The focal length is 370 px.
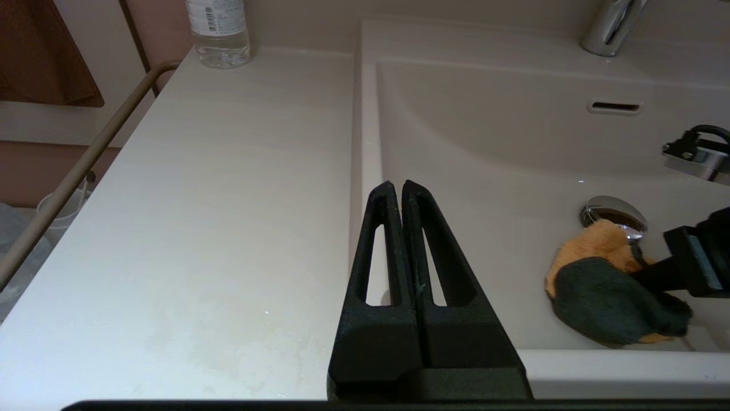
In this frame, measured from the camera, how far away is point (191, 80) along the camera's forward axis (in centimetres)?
44.5

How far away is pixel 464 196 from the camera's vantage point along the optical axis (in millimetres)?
433

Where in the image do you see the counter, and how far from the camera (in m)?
[228,199], 0.322 m

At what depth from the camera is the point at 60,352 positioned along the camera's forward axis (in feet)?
0.74

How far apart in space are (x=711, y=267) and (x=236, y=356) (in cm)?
33.2

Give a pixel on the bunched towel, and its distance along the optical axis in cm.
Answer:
(611, 285), 31.8 cm

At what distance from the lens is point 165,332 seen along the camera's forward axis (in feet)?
0.78

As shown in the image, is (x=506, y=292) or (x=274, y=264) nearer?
(x=274, y=264)

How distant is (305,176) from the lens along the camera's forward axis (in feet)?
1.15

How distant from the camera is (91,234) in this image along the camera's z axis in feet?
0.94

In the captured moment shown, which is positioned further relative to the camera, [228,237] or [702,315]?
[702,315]

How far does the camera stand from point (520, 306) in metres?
0.35

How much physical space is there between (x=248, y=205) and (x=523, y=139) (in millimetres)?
341

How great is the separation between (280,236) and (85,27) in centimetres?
46.0

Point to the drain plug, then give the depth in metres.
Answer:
(612,208), 0.430 metres

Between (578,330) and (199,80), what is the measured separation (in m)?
0.49

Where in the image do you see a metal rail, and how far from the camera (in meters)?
(74, 172), 0.352 meters

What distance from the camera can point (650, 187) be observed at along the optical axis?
0.47m

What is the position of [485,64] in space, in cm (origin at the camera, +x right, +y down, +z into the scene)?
(13.7, -16.8, 41.6)

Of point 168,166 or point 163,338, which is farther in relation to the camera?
point 168,166

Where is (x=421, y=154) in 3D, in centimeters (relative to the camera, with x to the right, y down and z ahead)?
(6.8, -6.9, 44.2)
